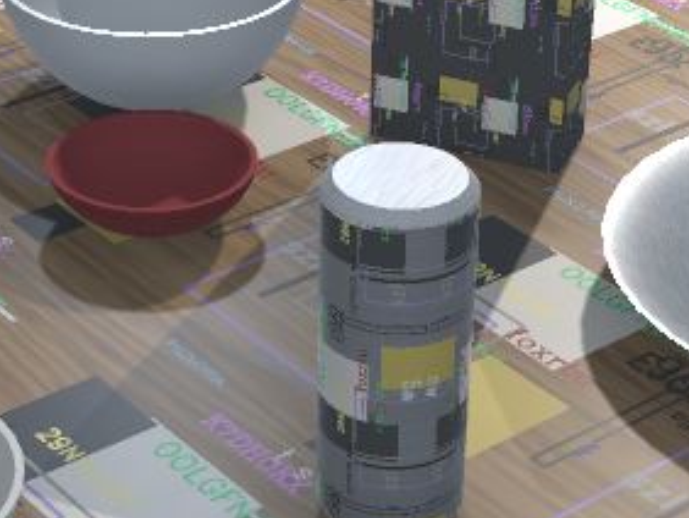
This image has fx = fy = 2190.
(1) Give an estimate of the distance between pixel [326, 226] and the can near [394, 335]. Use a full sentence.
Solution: A straight line from pixel [326, 226] to the can near [394, 335] would be 4.3 centimeters long.
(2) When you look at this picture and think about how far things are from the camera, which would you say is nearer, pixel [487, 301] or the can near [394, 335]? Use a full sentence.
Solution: Comparing pixel [487, 301] with the can near [394, 335], the nearer to the camera is the can near [394, 335].
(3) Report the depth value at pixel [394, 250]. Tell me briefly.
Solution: Pixel [394, 250] appears at a camera distance of 70.3 centimeters.
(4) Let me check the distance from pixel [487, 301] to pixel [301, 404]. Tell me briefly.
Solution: distance from pixel [487, 301] to pixel [301, 404] is roughly 10.7 centimeters
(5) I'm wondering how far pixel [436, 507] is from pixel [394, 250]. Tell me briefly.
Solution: The distance separating pixel [394, 250] and pixel [436, 507] is roughly 10.9 centimeters.
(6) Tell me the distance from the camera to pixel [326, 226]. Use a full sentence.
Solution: The estimated depth of pixel [326, 226] from the camera is 71.6 centimeters.
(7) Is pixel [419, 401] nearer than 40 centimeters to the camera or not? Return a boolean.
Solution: False
